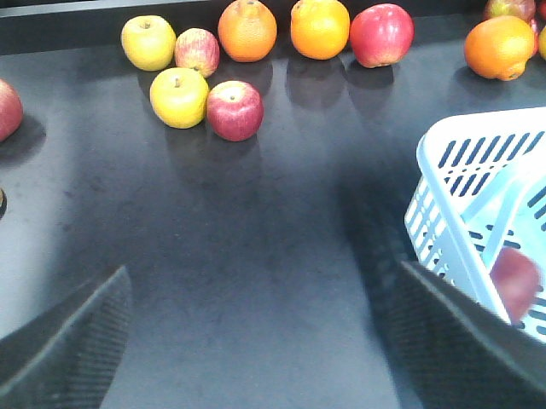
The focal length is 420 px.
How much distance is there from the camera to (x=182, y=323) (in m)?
0.448

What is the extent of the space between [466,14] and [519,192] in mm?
589

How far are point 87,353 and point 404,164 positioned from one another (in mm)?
537

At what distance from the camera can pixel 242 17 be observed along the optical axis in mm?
625

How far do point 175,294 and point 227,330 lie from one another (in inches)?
2.74

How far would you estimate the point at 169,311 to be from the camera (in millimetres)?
455

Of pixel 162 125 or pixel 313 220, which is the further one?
pixel 162 125

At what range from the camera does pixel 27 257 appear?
0.487 m

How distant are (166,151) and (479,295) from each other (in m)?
0.411

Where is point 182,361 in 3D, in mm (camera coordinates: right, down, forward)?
(-77, 178, 427)

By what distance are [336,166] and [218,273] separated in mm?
214

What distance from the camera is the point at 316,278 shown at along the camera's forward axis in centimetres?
47.8

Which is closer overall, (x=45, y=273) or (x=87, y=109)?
(x=45, y=273)

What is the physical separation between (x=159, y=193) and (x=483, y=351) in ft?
1.614

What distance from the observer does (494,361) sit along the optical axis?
74 millimetres

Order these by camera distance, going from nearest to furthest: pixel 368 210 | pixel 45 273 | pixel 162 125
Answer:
1. pixel 45 273
2. pixel 368 210
3. pixel 162 125

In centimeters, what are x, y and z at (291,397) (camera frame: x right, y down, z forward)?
(3.1, 20.6, 41.1)

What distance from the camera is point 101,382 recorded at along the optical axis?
0.330 feet

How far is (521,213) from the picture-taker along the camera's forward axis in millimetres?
508

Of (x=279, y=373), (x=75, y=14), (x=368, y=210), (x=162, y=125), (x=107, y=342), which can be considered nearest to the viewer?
(x=107, y=342)

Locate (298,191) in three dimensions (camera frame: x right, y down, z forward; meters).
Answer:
(0.050, 0.009, 0.544)

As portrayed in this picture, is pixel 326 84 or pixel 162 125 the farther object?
pixel 326 84

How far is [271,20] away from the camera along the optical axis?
0.648 meters
